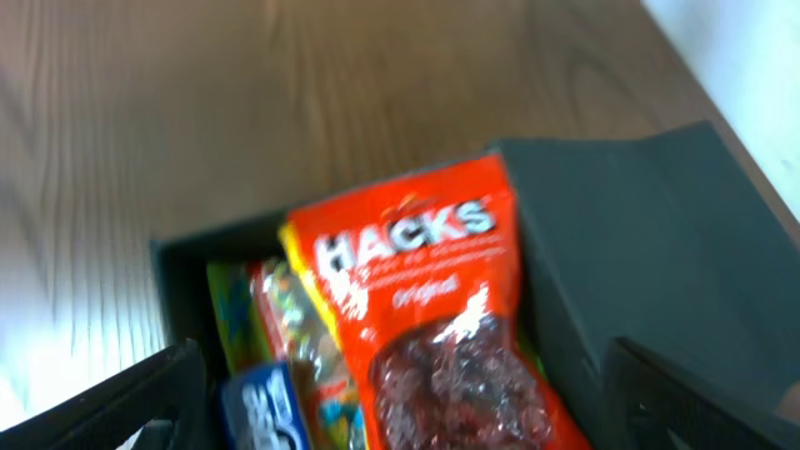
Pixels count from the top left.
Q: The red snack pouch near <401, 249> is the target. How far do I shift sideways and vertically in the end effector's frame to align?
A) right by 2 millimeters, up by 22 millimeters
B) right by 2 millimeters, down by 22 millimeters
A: B
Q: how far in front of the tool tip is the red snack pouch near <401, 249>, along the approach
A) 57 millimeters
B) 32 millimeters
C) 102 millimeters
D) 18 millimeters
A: C
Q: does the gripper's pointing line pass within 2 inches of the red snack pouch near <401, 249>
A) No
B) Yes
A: B
